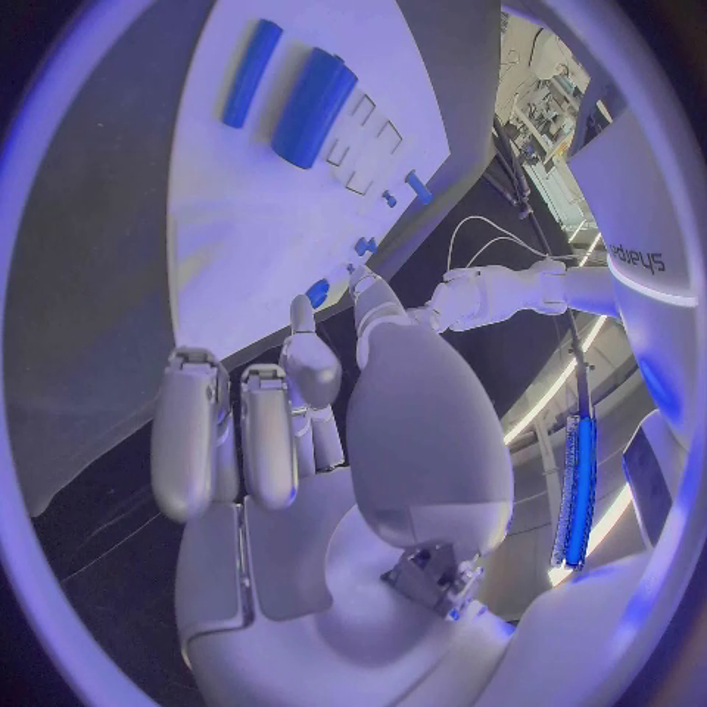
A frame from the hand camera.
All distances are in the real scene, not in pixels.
Going straight from pixel [424, 178] to pixel [239, 321] covers 0.367 metres.
The distance from pixel [199, 224] to pixel [317, 229] is 0.142 metres.
In this image, the depth of pixel [424, 178] is roughly 0.291 metres.
